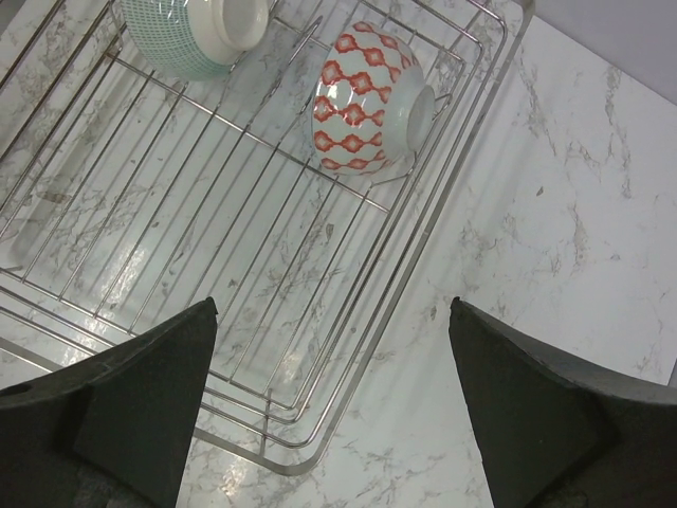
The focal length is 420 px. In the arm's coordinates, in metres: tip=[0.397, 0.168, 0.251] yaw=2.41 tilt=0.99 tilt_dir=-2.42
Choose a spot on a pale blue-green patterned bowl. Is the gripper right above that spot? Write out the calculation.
Pale blue-green patterned bowl: pixel (159, 25)
Spot straight below the gripper: (288, 308)
Error right in the image ~ -0.095 m
Error up in the image ~ 0.188 m
Image right, in the arm's axes = (cos(yaw), sin(yaw)) = (cos(2.41), sin(2.41)) = (-0.744, 0.668)
Image up, in the arm's axes = (-sin(yaw), cos(yaw)) = (-0.668, -0.744)
Move = error right * image right + error up * image up = -0.095 * (-0.744, 0.668) + 0.188 * (-0.668, -0.744) = (-0.055, -0.203) m
Goal = tip + move = (0.397, 0.168) + (-0.055, -0.203) = (0.342, -0.035) m
Distance to move = sqrt((-0.055)**2 + (-0.203)**2) = 0.210 m
Lined up (within 0.02 m)? 0.210 >= 0.02, so no
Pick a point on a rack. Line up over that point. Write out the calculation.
Rack: pixel (159, 195)
Spot straight below the gripper: (288, 308)
Error right in the image ~ -0.116 m
Error up in the image ~ 0.100 m
Image right, in the arm's axes = (cos(yaw), sin(yaw)) = (cos(2.41), sin(2.41)) = (-0.744, 0.668)
Image up, in the arm's axes = (-sin(yaw), cos(yaw)) = (-0.668, -0.744)
Move = error right * image right + error up * image up = -0.116 * (-0.744, 0.668) + 0.100 * (-0.668, -0.744) = (0.020, -0.152) m
Goal = tip + move = (0.397, 0.168) + (0.020, -0.152) = (0.417, 0.016) m
Distance to move = sqrt(0.020**2 + (-0.152)**2) = 0.153 m
Already lined up (within 0.02 m)? 0.153 >= 0.02, so no
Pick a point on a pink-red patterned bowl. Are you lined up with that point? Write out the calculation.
Pink-red patterned bowl: pixel (374, 101)
Spot straight below the gripper: (288, 308)
Error right in the image ~ 0.048 m
Error up in the image ~ 0.138 m
Image right, in the arm's axes = (cos(yaw), sin(yaw)) = (cos(2.41), sin(2.41)) = (-0.744, 0.668)
Image up, in the arm's axes = (-sin(yaw), cos(yaw)) = (-0.668, -0.744)
Move = error right * image right + error up * image up = 0.048 * (-0.744, 0.668) + 0.138 * (-0.668, -0.744) = (-0.128, -0.071) m
Goal = tip + move = (0.397, 0.168) + (-0.128, -0.071) = (0.269, 0.097) m
Distance to move = sqrt((-0.128)**2 + (-0.071)**2) = 0.146 m
Lined up (within 0.02 m)? 0.146 >= 0.02, so no
